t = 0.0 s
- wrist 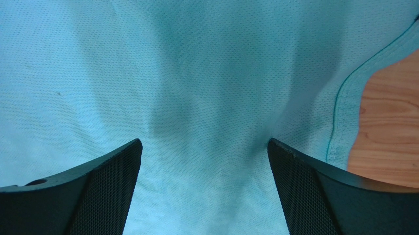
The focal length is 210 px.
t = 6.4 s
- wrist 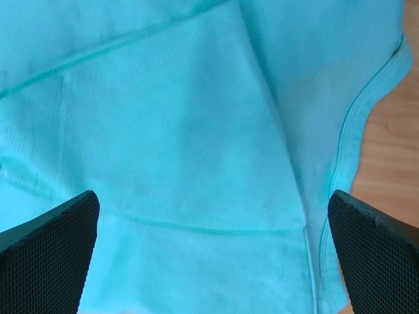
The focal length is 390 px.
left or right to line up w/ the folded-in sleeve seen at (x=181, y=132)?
left
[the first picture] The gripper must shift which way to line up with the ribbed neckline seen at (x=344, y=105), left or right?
right
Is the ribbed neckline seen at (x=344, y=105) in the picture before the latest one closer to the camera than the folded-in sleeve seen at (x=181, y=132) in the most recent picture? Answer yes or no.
yes
